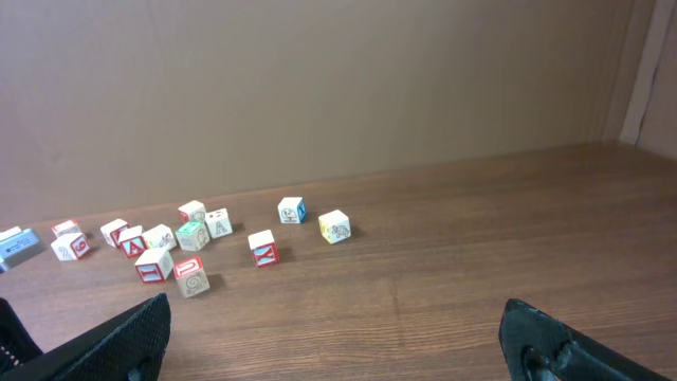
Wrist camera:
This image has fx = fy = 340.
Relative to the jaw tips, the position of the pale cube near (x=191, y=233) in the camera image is higher.
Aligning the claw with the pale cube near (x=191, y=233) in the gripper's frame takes 7.9 inches to the left and 7.1 inches down.
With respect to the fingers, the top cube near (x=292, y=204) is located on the left.
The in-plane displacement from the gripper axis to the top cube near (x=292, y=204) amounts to 2.6 inches to the left and 6.3 inches down.
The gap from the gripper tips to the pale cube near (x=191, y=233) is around 16.9 inches.
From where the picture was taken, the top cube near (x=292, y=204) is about 20.0 inches away.
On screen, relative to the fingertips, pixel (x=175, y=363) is lower.
